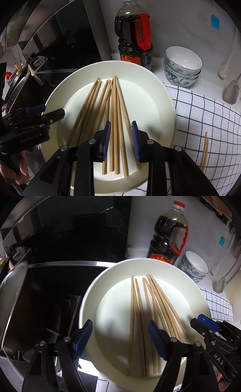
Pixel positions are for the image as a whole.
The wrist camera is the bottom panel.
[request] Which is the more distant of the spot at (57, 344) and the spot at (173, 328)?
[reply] The spot at (173, 328).
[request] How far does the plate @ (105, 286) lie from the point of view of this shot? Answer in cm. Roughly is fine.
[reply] 20 cm.
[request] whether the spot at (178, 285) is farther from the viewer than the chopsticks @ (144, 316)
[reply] Yes.
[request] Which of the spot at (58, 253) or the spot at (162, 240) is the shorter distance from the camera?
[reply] The spot at (162, 240).
